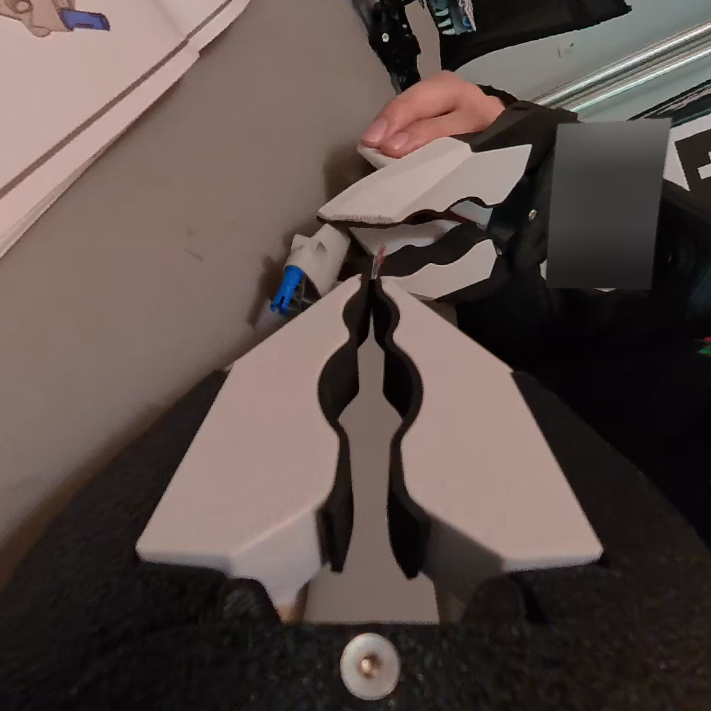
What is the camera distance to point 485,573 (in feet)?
0.22

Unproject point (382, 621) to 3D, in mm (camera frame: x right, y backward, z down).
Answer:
(11, -185, 98)

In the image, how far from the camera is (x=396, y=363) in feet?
0.34

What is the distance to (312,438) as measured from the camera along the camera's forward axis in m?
0.08

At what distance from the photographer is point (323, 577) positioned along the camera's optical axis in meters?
0.16

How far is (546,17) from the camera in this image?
1.14 meters

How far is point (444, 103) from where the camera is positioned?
213mm

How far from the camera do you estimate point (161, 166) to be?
141mm

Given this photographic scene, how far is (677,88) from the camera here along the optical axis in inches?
132.42

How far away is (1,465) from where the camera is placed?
9.2 cm
